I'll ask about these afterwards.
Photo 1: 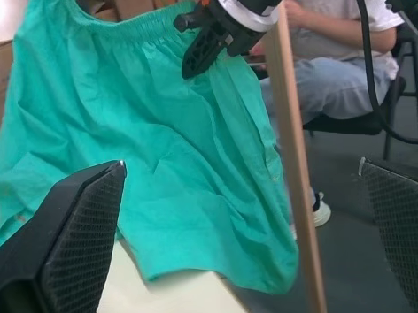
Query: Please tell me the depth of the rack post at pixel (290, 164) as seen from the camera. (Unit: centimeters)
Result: 55.2 cm
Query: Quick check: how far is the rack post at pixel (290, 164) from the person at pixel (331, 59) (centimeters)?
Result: 59.1 cm
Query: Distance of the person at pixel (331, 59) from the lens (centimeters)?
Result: 100.6 cm
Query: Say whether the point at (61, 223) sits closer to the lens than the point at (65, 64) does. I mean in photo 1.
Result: Yes
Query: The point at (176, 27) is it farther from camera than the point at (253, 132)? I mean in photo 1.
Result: No
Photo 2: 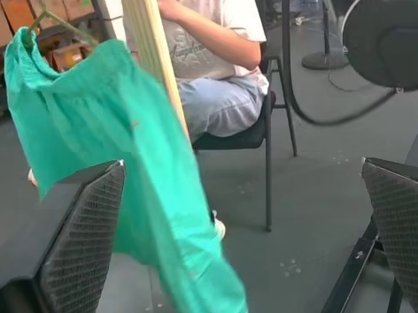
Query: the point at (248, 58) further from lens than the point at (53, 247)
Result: Yes
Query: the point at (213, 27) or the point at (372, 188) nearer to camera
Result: The point at (372, 188)
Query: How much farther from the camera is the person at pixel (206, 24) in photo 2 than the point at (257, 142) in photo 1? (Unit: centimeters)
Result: 55.3 cm
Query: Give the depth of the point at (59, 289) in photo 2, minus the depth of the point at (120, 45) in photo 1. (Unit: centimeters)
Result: -29.9 cm
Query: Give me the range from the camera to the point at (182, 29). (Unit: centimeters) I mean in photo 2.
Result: 97.8 cm
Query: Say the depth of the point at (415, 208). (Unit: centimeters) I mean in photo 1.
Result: 7.7 cm
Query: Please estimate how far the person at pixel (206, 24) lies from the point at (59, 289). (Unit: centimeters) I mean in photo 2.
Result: 92.9 cm
